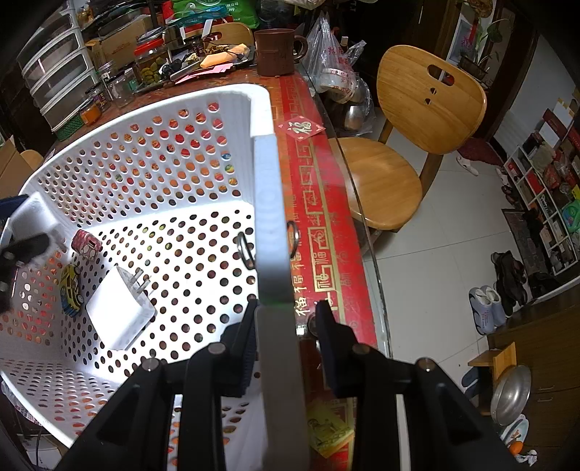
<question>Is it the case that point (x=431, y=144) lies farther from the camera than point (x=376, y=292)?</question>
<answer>Yep</answer>
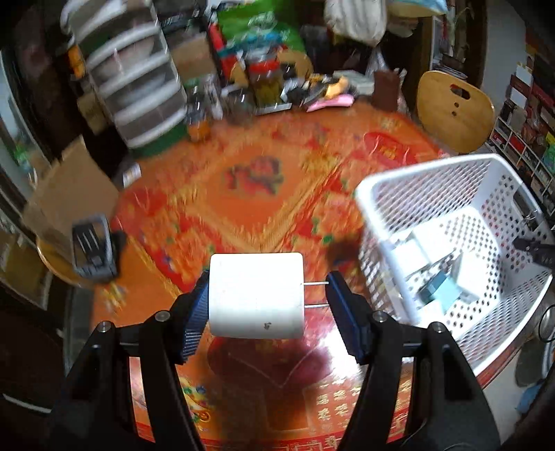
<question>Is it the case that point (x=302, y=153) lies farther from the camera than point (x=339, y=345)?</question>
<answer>Yep</answer>
